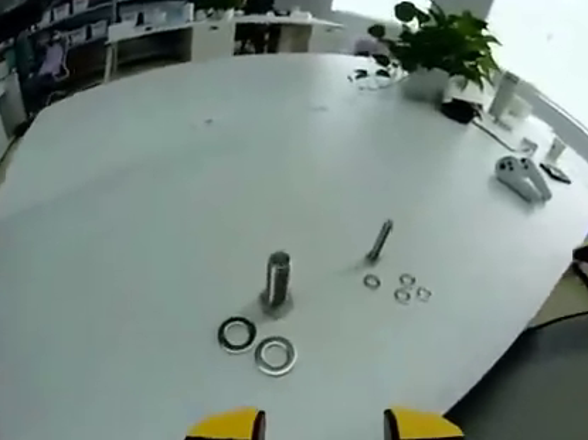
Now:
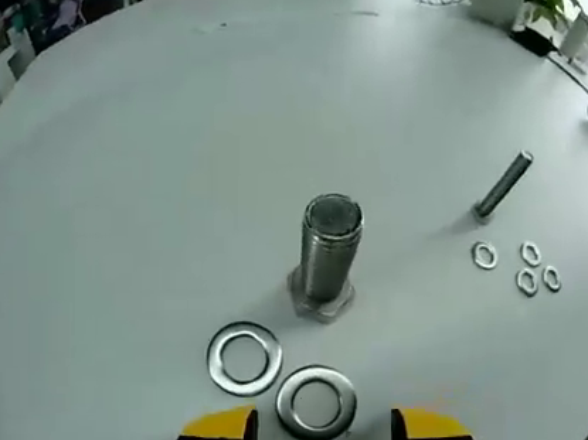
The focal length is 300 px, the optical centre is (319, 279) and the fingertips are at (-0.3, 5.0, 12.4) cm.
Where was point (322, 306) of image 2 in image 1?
[276, 307]
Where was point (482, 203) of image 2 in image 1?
[371, 250]
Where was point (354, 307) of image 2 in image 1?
[294, 309]
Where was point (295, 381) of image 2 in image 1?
[264, 346]
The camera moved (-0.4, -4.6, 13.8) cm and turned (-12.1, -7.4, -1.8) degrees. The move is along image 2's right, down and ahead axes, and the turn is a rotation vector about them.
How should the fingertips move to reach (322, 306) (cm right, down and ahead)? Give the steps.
Same point in image 1: (276, 307)
Lens distortion: small
Corrected for the turn = (276, 307) rotated by (12.1, 7.4, 1.8) degrees = (315, 243)
Parallax in y = 243 - 306 = -63 px
Pixels from centre = 243 - 279 = -36 px
Depth = (focal length * move down - pixels from centre * move ahead) / parallax = (300 * (-4.6) - (-36) * 13.8) / (-63) = (-1380 - (-496.8)) / (-63) = -883.2 / (-63) = 14.0 cm
Right of the camera = (x - centre x) * depth / focal length = (322 - 319) * 14.0 / 300 = 0.1 cm
Down from the camera = (y - centre y) * depth / focal length = (306 - 279) * 14.0 / 300 = 1.3 cm
From the fingertips = (right, down, depth) - fingertips = (0.1, 1.3, 14.0) - (-0.3, 5.0, 12.4) = (0.4, -3.7, 1.6) cm
Is that point where the fingertips would close? no
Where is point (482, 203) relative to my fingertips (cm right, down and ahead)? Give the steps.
Same point in image 1: (371, 250)
Lens distortion: too large to triangulate
Depth ≈ 17.5 cm
Right of the camera ≈ 10.9 cm
Down from the camera ≈ -5.1 cm
From the fingertips = (right, down, depth) - fingertips = (10.9, -5.1, 17.5) - (-0.3, 5.0, 12.4) = (11.2, -10.1, 5.1) cm
Is that point where the fingertips would close? no
